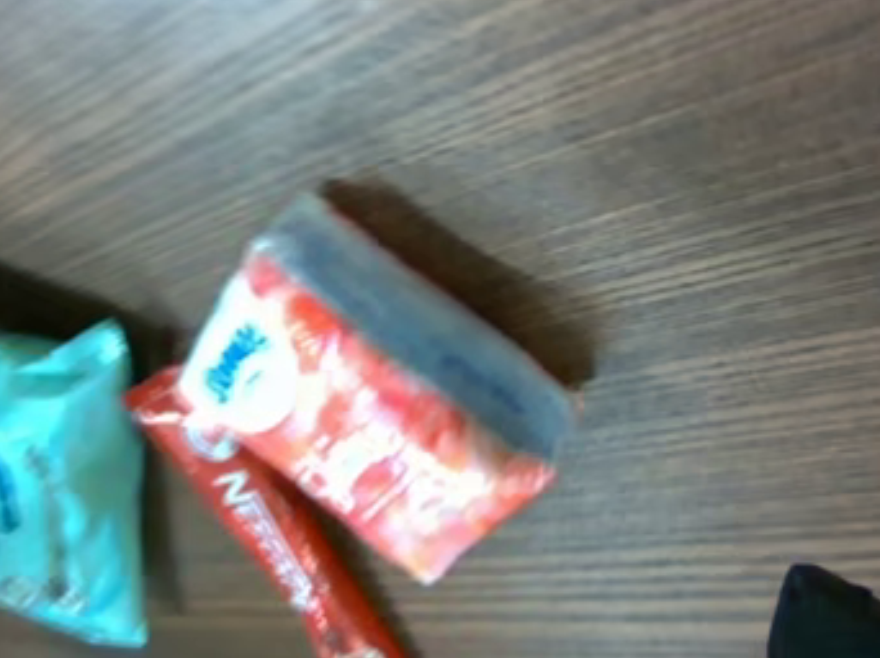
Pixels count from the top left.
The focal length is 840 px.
Reading this photo right to left, which comes first, the red wrapper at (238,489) or the packet at (3,453)? The red wrapper.
With pixel x growing to the right, is the x of the red wrapper minus the x of the packet at (3,453) positive or negative? Positive.
